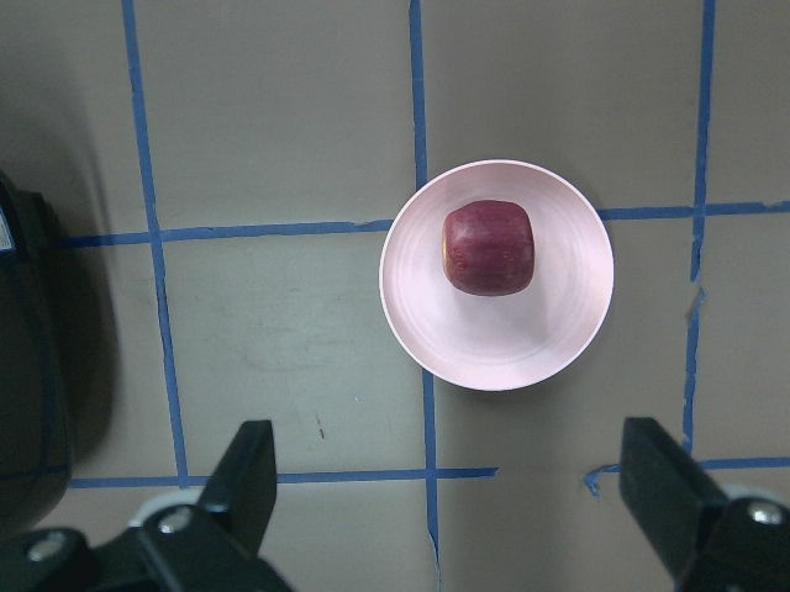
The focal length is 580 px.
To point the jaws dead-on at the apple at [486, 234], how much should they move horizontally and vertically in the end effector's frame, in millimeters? 43 mm to the right, then 25 mm up
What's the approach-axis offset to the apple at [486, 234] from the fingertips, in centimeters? About 28.2 cm
